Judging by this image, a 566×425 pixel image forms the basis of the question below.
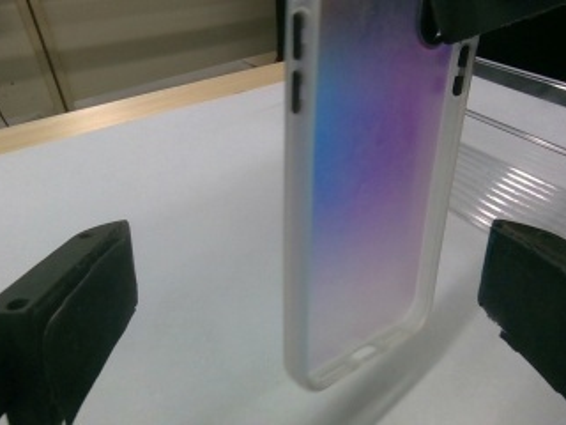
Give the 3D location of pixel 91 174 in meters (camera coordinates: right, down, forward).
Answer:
(-0.153, -0.030, 0.299)

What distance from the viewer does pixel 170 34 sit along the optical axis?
1.464m

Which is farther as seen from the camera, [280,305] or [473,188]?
[473,188]

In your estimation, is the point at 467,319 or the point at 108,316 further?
the point at 467,319

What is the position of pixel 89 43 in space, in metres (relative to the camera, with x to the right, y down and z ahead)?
(-0.674, -0.587, 1.299)

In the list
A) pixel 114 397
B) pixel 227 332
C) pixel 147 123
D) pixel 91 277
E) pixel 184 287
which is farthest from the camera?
pixel 147 123

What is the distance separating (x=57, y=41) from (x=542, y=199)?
4.732ft

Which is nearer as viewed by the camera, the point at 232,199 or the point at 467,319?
the point at 467,319

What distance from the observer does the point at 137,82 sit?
1.479m

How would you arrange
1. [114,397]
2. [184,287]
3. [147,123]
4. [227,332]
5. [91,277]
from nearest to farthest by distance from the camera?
[91,277], [114,397], [227,332], [184,287], [147,123]

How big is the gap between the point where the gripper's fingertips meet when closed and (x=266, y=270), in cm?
12.4

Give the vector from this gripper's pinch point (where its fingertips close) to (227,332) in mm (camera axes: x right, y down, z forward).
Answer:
(-34, 55, 87)

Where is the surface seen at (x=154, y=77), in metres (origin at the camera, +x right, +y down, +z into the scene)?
(-0.515, -0.541, 1.513)

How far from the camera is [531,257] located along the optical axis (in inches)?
3.21

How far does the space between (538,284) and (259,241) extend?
7.27 inches

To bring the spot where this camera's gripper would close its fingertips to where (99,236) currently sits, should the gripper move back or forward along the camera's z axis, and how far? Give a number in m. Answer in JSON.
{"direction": "back", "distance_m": 0.031}

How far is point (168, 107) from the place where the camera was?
17.29 inches

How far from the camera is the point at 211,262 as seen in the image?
23.6 centimetres

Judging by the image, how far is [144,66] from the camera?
1463mm

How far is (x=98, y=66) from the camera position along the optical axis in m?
1.357

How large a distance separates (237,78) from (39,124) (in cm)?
24.2

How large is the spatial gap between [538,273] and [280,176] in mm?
238

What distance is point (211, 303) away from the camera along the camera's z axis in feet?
0.701

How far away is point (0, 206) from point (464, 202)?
0.338m

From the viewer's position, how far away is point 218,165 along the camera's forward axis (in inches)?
12.42

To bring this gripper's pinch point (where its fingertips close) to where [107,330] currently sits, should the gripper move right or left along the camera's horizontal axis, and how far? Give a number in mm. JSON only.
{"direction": "left", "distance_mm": 43}

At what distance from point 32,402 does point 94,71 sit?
5.075ft
